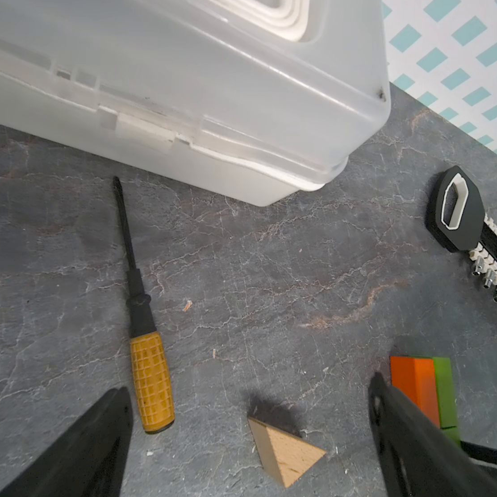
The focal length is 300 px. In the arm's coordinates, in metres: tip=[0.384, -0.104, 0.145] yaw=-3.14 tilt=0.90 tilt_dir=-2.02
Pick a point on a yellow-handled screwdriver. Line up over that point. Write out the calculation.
Yellow-handled screwdriver: at (151, 382)
Spot straight below the gripper: (162, 376)
Error right in the picture ≈ -0.007 m
Error up in the picture ≈ -0.003 m
Picture right, in the arm's axes = (cos(yaw), sin(yaw)) = (cos(-3.14), sin(-3.14)) = (-1.000, -0.002)
Picture up, in the arm's axes = (-sin(yaw), cos(yaw)) = (0.002, -1.000)
Move = error right * picture right + error up * picture up = -0.007 * (-1.000, -0.002) + (-0.003) * (0.002, -1.000) = (0.007, 0.003) m
New position = tip + move = (0.384, -0.104) + (0.007, 0.003) = (0.391, -0.101) m
Length of the move = sqrt(0.007^2 + 0.003^2) = 0.008 m
Lined up before moving (within 0.02 m)? 0.008 < 0.02, so yes
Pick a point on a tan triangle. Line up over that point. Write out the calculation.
Tan triangle: at (282, 453)
Spot straight below the gripper: (162, 376)
Error right in the picture ≈ 0.085 m
Error up in the picture ≈ -0.049 m
Picture right, in the arm's axes = (cos(yaw), sin(yaw)) = (cos(-3.14), sin(-3.14)) = (-1.000, -0.002)
Picture up, in the arm's axes = (-sin(yaw), cos(yaw)) = (0.002, -1.000)
Move = error right * picture right + error up * picture up = 0.085 * (-1.000, -0.002) + (-0.049) * (0.002, -1.000) = (-0.085, 0.049) m
New position = tip + move = (0.384, -0.104) + (-0.085, 0.049) = (0.299, -0.055) m
Length of the move = sqrt((-0.085)^2 + 0.049^2) = 0.098 m
Lined up before moving (within 0.02 m)? 0.098 >= 0.02, so no
